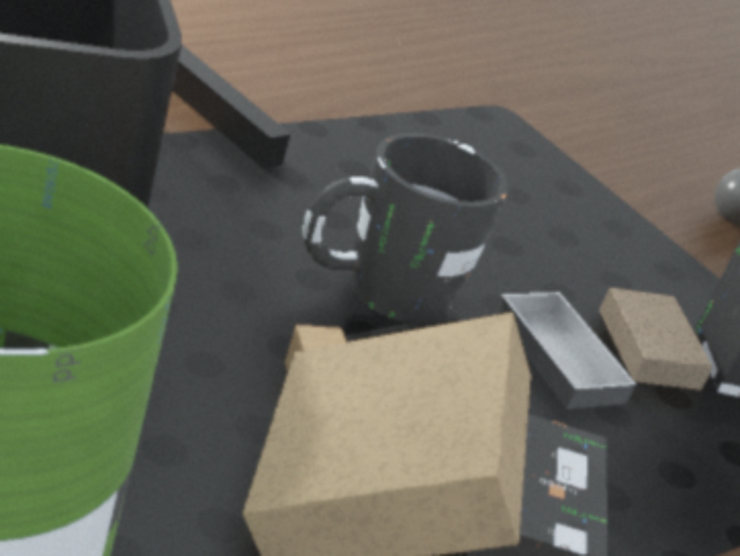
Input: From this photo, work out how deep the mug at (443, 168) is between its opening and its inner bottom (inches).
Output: 3.1
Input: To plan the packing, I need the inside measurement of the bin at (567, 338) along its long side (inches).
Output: 3.1
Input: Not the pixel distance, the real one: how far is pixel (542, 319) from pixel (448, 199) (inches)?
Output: 3.5
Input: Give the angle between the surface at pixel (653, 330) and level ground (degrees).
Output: 0
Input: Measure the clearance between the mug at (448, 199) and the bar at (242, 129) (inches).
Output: 4.0
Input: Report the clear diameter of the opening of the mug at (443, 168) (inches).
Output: 2.6
